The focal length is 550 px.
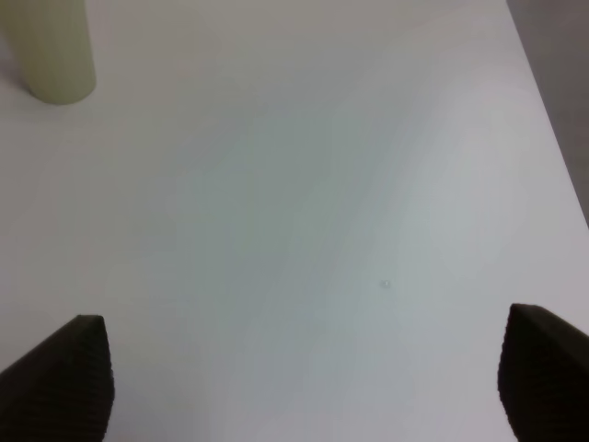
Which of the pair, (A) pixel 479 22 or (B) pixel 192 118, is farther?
(A) pixel 479 22

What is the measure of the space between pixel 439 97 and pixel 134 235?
32.3 cm

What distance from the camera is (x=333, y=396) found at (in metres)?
0.36

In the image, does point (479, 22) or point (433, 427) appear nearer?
point (433, 427)

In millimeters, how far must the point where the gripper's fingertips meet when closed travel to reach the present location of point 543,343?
46

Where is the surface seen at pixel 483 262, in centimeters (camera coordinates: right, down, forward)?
(14.9, 3.0, 43.3)

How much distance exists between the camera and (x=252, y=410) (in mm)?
346

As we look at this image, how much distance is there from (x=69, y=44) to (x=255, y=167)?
0.17m

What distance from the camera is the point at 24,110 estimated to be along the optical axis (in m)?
0.47

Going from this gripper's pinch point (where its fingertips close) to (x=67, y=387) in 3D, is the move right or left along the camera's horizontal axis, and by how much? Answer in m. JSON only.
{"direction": "left", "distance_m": 0.044}

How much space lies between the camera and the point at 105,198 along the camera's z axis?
0.43 meters

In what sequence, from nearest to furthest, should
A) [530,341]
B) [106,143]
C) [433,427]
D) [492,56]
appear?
[530,341], [433,427], [106,143], [492,56]

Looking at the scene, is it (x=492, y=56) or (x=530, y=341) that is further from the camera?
(x=492, y=56)

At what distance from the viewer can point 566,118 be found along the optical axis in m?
0.88

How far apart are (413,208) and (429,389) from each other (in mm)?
153

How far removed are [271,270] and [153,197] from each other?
11.1cm

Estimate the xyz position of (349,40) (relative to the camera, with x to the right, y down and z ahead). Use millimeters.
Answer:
(60, -193, 585)

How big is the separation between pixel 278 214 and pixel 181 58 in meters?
0.20

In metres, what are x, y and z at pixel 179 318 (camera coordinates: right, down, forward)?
(-0.076, 0.064, 0.378)

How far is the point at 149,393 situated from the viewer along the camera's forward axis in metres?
0.35

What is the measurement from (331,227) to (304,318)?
8.3 cm

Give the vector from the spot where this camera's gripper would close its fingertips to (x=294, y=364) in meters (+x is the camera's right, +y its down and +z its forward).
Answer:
(-0.003, 0.062, 0.247)

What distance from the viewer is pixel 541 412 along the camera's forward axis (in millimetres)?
106

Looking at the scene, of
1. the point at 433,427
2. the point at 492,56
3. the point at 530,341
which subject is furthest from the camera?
the point at 492,56

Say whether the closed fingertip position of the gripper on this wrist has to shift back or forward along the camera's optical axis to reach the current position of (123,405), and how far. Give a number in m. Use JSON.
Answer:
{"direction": "forward", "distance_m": 0.220}

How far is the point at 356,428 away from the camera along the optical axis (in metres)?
0.35

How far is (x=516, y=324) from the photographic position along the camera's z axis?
4.48 inches
